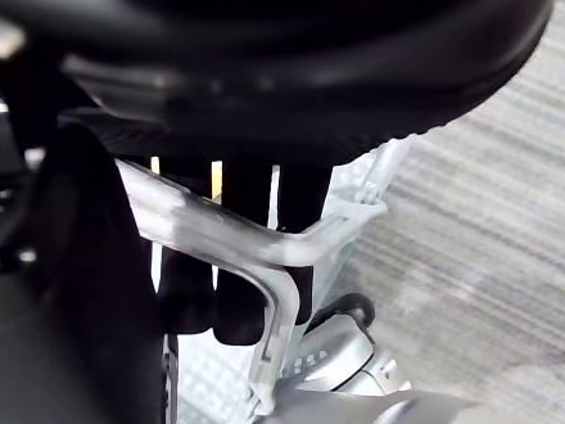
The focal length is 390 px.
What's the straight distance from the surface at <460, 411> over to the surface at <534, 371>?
48.3cm
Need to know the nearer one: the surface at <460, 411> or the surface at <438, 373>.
The surface at <460, 411>
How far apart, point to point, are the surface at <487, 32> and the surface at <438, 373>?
59.7cm
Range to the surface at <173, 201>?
8.3cm
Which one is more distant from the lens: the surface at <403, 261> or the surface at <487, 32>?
The surface at <403, 261>
